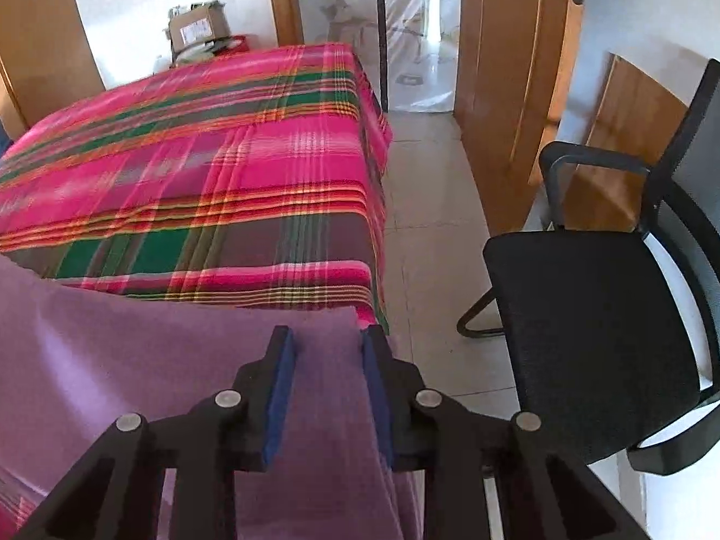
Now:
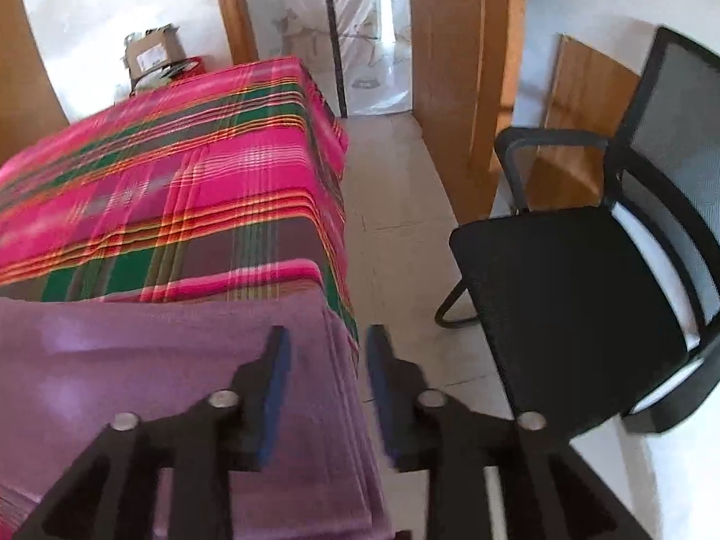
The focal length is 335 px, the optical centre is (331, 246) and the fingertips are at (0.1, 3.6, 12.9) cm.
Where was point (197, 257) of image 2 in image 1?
[237, 244]
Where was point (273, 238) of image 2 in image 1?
[324, 233]
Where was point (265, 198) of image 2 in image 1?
[316, 189]
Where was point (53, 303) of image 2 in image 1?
[69, 279]
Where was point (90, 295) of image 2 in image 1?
[114, 272]
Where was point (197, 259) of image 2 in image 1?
[237, 247]
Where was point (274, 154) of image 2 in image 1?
[326, 142]
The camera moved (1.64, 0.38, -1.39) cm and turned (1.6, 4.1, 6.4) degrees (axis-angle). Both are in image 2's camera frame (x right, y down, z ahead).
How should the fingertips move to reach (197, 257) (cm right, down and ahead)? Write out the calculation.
In image 1: (237, 244)
Lens distortion: too large to triangulate
Depth ≈ 18.9 cm
Right of the camera ≈ -8.0 cm
Down from the camera ≈ 0.6 cm
Offset = (right, down, depth) − fingertips = (-8.0, 0.6, 18.9) − (0.1, 3.6, 12.9) = (-8.1, -3.0, 6.0) cm
Between the fingers? no
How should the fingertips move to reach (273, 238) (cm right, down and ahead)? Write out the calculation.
In image 1: (324, 233)
Lens distortion: small
With the camera's turn undone = (324, 233) rotated by (-1.6, -4.1, -6.4) degrees = (299, 245)
Shift in x = 299 − 273 = 26 px
Pixels from centre = 299 − 331 = -32 px
Depth = (focal length × move right − pixels from centre × move ahead) ÷ shift = (335 × 1.64 − (-32) × (-1.39)) ÷ 26 = (549.4 − 44.48) ÷ 26 = 504.92 ÷ 26 = 19.4 cm
Right of the camera = (x − centre x) × depth ÷ focal length = (273 − 331) × 19.4 ÷ 335 = -3.4 cm
Down from the camera = (y − centre y) × depth ÷ focal length = (238 − 246) × 19.4 ÷ 335 = -0.5 cm
Offset = (right, down, depth) − fingertips = (-3.4, -0.5, 19.4) − (0.1, 3.6, 12.9) = (-3.5, -4.1, 6.5) cm
Between the fingers? no
